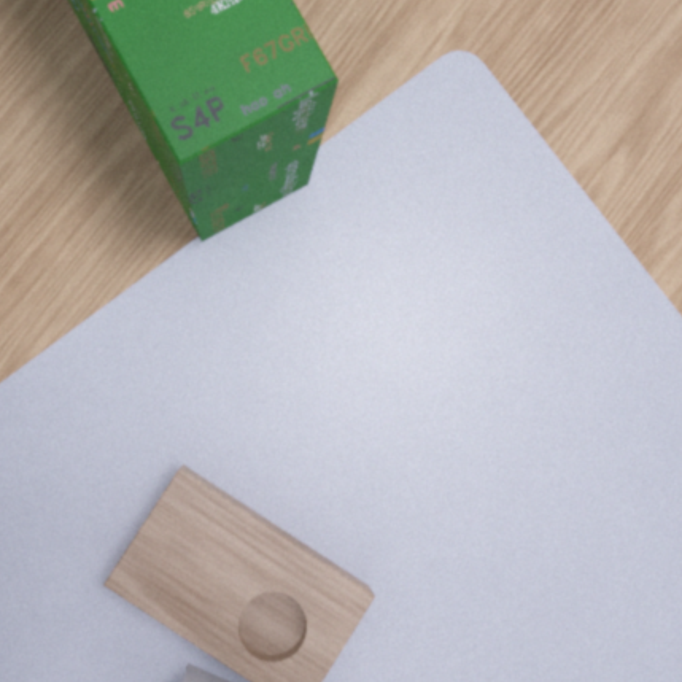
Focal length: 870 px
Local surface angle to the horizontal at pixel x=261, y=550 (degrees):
0
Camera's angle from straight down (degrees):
7
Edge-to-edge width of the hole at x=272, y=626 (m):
0.025
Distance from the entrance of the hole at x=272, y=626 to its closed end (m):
0.009
